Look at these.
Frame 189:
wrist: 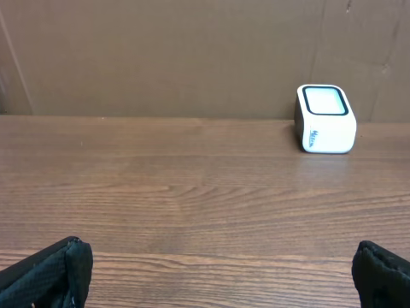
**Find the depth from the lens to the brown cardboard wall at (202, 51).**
58.2 cm.

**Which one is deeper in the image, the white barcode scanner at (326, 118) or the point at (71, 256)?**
The white barcode scanner at (326, 118).

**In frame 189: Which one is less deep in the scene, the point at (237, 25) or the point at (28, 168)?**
The point at (28, 168).

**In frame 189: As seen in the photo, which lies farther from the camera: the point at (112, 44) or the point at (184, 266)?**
The point at (112, 44).

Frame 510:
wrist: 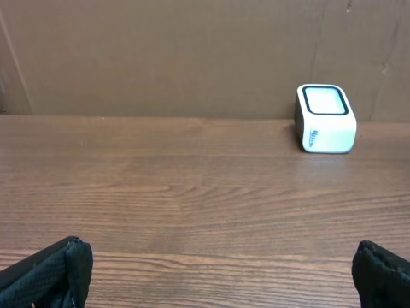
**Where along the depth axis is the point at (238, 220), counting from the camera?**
34.8 cm.

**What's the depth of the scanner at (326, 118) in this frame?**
46.4 cm.

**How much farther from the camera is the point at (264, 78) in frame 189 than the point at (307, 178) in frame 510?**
16.9 cm.

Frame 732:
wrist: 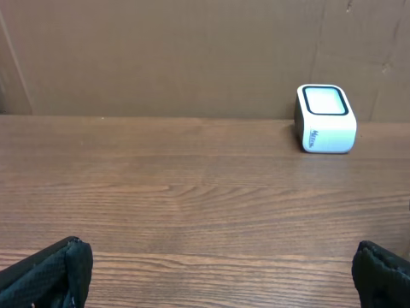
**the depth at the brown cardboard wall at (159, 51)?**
59.5 cm.

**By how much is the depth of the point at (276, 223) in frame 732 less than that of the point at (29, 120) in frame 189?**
29.6 cm.

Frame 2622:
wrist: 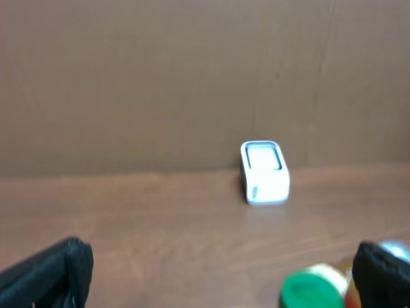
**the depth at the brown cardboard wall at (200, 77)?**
61.7 cm.

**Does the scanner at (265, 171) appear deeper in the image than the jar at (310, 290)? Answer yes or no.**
Yes.

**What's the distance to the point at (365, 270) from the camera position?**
8.6 cm.

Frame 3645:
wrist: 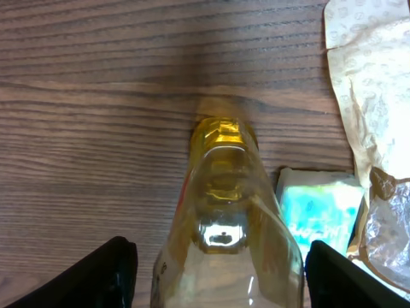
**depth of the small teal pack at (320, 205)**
17.1 cm.

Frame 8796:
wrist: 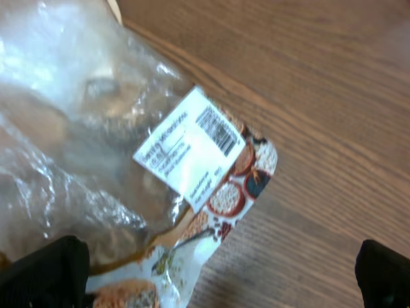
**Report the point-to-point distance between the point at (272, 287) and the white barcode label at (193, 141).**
8.9 cm.

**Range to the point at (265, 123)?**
18.6 cm.

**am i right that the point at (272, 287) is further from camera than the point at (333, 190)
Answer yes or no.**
No.

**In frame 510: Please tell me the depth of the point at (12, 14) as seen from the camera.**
60.2 cm.

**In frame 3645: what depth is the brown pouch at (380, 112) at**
15.1 cm.

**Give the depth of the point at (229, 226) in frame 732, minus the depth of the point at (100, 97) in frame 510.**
-32.9 cm.

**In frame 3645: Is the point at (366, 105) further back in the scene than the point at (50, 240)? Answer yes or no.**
No.

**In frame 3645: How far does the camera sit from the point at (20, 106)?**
19.0 cm.

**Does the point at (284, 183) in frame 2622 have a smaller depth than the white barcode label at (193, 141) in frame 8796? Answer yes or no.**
No.

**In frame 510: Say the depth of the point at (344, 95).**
50.4 cm.

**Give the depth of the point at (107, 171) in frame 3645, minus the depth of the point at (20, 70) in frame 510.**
-46.0 cm.

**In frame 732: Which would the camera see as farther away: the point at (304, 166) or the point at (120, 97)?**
The point at (120, 97).

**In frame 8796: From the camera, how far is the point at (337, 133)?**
20.2 cm.

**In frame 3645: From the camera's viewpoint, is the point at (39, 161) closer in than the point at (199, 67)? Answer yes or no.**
No.

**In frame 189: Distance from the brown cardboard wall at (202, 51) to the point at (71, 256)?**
55.2 cm.

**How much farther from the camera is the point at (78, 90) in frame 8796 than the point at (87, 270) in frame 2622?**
3.4 cm.

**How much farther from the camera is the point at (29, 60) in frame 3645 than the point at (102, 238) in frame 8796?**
7.2 cm.

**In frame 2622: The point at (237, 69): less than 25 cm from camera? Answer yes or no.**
No.

